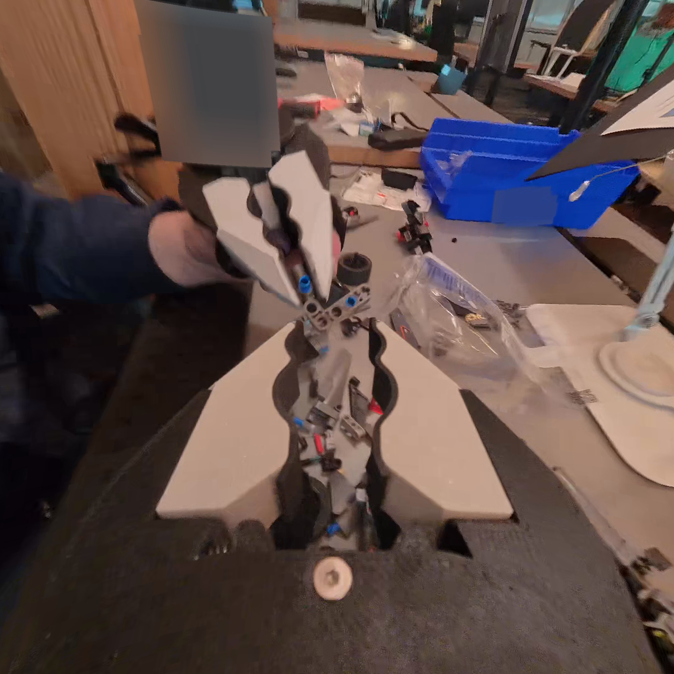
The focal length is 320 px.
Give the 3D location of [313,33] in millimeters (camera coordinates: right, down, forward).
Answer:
(-111, -1452, 1649)

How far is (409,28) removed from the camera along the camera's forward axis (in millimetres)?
4175

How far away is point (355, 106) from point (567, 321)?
75.9 cm

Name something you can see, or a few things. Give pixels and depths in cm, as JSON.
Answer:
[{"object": "blue bin", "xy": [514, 169], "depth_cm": 50.2}, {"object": "grey lego assembly", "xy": [333, 309], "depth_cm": 15.2}]

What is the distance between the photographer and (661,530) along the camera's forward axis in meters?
0.23

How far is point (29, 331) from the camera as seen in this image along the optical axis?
38.5cm

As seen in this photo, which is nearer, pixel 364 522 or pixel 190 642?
pixel 190 642

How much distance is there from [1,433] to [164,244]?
7.51 inches

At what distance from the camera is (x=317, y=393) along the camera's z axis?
29.5cm

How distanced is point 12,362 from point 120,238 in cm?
14.0

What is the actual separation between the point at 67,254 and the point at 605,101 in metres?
2.78

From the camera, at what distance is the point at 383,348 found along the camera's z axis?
4.43 inches

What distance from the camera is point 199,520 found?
5.9 cm

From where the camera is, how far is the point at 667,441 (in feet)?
0.92

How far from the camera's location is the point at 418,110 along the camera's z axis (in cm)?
101.5

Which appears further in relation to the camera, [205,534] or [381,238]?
[381,238]

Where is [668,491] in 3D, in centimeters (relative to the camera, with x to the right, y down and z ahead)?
(26.4, 12.4, 25.1)
